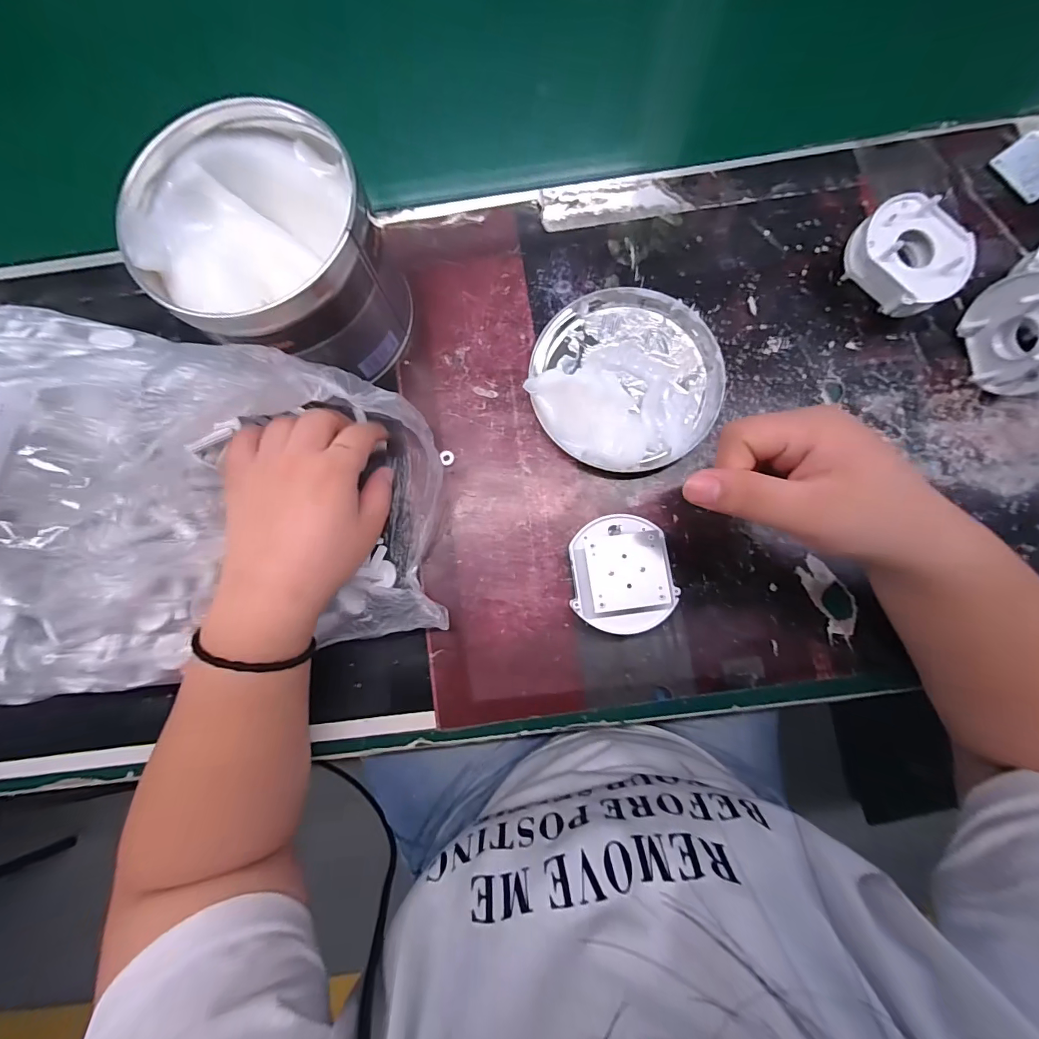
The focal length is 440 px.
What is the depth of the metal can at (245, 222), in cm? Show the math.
Endpoints: (128, 272), (402, 274)
Actual size ≈ 17.2 cm
Size in the image = √((402 − 128)² + (274 − 272)²) = 274 px
Distance = focal length × actual size / size in the image = 440 × 17.2 / 274 = 27.6 cm
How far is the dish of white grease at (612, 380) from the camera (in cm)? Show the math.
Endpoints: (524, 382), (725, 382)
Actual size ≈ 13.7 cm
Size in the image = 725 − 524 = 201 px
Distance = focal length × actual size / size in the image = 440 × 13.7 / 201 = 30.0 cm
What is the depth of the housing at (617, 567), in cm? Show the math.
Endpoints: (623, 513), (623, 635)
Actual size ≈ 7.5 cm
Size in the image = 635 − 513 = 122 px
Distance = focal length × actual size / size in the image = 440 × 7.5 / 122 = 27.0 cm
